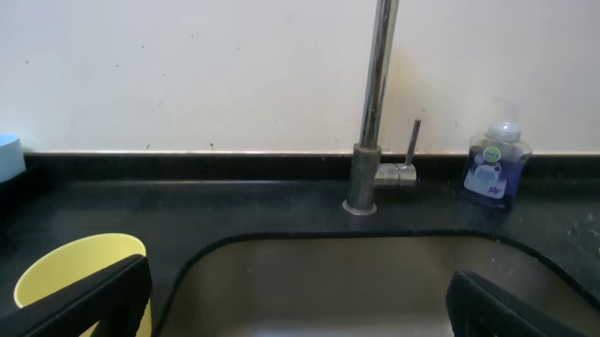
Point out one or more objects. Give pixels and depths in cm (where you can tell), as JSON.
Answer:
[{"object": "blue soap bottle", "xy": [492, 168], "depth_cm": 38.9}, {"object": "sink", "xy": [375, 282], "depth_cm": 33.4}, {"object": "tap", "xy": [375, 104], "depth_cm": 33.4}, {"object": "yellow cup", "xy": [80, 272]}]

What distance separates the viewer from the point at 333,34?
37.7 cm

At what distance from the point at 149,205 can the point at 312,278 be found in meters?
0.219

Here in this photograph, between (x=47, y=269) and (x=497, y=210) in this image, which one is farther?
(x=497, y=210)

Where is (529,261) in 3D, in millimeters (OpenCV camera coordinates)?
(249, 98, 330)

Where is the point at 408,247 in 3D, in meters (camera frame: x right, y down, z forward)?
(0.122, 0.086, 0.346)

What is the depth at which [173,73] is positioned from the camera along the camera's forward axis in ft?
1.262

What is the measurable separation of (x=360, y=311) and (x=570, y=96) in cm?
42.4

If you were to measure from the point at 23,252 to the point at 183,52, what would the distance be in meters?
0.272

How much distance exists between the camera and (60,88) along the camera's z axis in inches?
15.12

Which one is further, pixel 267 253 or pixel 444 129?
pixel 444 129

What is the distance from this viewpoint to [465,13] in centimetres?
38.0

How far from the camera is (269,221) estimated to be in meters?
0.356

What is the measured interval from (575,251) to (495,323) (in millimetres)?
352

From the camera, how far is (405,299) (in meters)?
0.323

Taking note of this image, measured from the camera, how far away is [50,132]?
406 millimetres

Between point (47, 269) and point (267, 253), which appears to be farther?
point (267, 253)

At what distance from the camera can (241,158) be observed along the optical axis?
422mm
